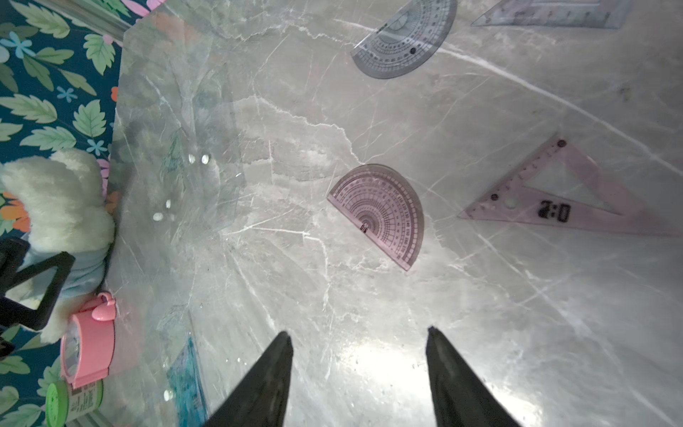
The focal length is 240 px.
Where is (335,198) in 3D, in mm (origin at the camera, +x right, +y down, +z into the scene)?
(-16, -9, 231)

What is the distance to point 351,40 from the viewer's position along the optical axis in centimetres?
23.8

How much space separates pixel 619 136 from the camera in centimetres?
14.1

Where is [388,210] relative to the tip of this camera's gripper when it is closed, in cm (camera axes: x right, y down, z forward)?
(3.0, -4.9, 11.0)

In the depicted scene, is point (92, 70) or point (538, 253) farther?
point (92, 70)

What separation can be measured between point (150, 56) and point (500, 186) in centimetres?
62.5

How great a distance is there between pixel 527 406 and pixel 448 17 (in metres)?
0.269

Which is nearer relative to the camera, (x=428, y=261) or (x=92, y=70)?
(x=428, y=261)

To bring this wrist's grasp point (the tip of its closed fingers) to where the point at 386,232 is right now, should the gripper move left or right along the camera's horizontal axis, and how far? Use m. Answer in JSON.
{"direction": "right", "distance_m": 0.029}

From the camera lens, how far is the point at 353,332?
0.693 feet

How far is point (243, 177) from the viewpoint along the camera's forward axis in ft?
0.979

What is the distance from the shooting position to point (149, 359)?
0.369 meters

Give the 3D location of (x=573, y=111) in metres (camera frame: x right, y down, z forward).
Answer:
(0.141, -0.058, 0.152)

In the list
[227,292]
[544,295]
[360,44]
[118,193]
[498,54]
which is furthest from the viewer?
[118,193]

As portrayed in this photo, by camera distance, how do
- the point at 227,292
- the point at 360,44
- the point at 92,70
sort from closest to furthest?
1. the point at 360,44
2. the point at 227,292
3. the point at 92,70

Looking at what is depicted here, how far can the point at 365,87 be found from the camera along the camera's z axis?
226 millimetres

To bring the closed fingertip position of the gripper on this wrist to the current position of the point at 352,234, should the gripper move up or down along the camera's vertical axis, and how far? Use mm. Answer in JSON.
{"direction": "up", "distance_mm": 28}

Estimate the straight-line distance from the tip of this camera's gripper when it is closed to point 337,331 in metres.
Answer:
0.136

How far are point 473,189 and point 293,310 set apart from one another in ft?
0.648

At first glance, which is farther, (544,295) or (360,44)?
(360,44)

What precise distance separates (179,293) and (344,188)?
301 mm

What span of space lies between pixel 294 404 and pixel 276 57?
1.168ft

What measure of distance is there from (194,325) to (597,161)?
1.445ft

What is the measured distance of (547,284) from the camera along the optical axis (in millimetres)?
152

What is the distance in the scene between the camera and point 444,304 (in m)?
0.179

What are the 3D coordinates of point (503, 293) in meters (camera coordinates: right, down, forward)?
(0.102, 0.054, 0.162)

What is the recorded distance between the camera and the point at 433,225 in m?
0.187
